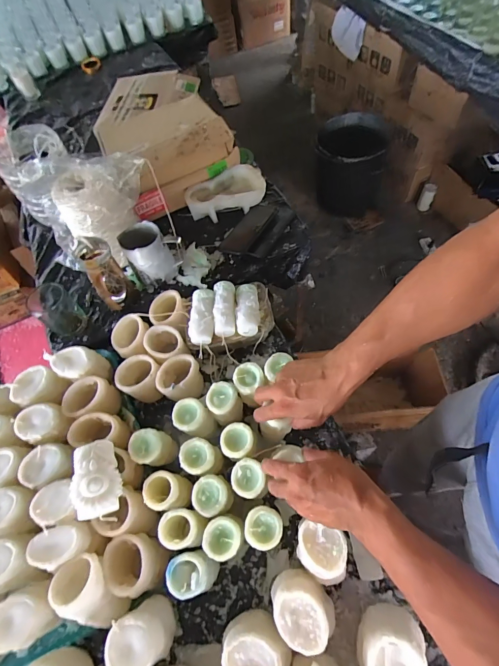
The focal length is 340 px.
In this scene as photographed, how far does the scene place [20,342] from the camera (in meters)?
1.551

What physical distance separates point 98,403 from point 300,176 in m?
1.491

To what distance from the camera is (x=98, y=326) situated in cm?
69.8

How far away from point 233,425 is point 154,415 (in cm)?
19.9

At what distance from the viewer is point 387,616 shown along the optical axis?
17.02 inches

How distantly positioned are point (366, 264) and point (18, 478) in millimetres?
1457

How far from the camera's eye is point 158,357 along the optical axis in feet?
2.010

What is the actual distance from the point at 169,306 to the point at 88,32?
3.868ft

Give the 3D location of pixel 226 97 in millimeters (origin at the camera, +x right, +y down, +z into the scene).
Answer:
(-146, -1482, 2169)

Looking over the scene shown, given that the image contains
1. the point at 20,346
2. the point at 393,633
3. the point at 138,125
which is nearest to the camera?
the point at 393,633

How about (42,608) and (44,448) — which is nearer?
(42,608)

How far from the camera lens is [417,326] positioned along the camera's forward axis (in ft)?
1.308

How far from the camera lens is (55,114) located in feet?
3.584

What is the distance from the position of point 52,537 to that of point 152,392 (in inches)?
9.79

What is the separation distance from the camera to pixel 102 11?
1181 mm

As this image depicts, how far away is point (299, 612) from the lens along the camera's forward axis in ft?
1.346

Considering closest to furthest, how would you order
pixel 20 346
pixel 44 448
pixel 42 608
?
pixel 42 608
pixel 44 448
pixel 20 346

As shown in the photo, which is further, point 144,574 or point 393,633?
point 144,574

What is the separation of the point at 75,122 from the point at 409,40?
3.837ft

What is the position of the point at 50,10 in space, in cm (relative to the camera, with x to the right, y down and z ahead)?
(-72.2, -116.5, 124.4)

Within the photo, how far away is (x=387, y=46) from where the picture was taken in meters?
1.382

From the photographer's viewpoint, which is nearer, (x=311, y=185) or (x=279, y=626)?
(x=279, y=626)

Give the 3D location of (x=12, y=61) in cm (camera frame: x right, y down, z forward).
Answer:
(-79.4, -91.2, 115.5)
